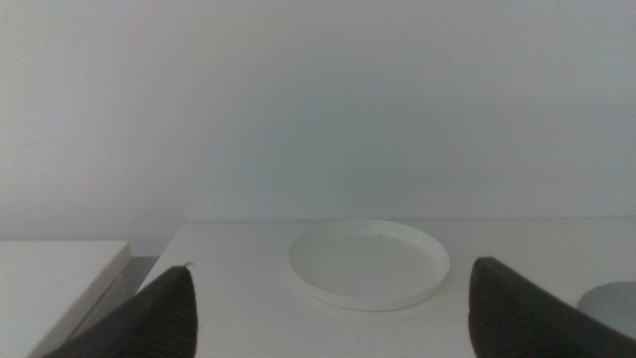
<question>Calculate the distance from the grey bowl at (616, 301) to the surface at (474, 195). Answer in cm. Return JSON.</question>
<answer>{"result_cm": 22.7}</answer>
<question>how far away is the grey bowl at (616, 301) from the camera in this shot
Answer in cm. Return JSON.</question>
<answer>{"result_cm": 45.8}</answer>
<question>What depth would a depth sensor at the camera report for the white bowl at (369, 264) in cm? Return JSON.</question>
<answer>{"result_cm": 53.6}</answer>
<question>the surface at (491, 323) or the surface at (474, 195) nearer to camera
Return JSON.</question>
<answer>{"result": "surface at (491, 323)"}</answer>
